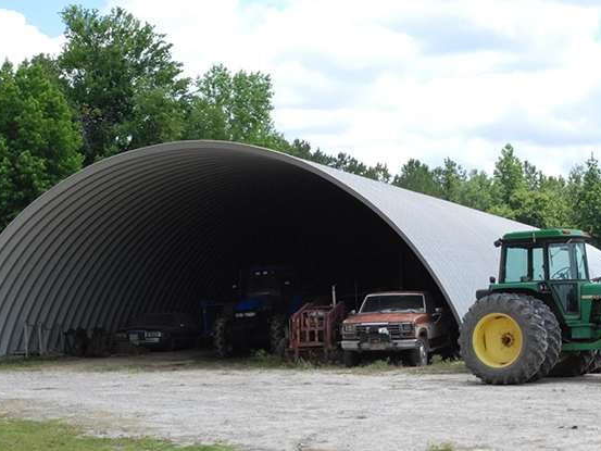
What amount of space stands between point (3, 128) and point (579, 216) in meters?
38.9

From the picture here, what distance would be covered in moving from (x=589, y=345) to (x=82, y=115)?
1574 inches

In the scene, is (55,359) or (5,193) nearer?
(55,359)

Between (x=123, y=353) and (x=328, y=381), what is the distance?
10.6 metres

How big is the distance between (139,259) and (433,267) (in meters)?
10.5

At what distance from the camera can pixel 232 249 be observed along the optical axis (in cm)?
3139

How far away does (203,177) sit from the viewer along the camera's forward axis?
83.7ft

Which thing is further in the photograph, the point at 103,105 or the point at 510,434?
the point at 103,105

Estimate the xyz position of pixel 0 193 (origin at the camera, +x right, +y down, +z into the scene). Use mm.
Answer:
(-12085, -1270, 39239)

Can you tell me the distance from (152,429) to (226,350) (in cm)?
1335

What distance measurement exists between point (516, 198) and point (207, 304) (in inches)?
1833

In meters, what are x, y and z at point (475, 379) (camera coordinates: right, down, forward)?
(2.94, 2.59, 16.11)

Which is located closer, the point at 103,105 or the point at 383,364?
the point at 383,364

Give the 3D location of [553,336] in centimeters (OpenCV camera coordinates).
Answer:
(380, 167, 1438)

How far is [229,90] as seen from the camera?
225 ft

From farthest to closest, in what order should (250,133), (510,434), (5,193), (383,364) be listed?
(250,133) > (5,193) > (383,364) > (510,434)

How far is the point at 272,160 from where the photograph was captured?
24.1 m

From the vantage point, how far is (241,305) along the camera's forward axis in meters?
24.9

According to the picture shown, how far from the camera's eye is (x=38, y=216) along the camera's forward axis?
23.0m

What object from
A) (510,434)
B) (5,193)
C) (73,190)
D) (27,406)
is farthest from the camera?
(5,193)

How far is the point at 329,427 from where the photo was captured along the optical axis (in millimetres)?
10472

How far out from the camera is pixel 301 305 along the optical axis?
24775 mm

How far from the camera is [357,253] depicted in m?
33.0
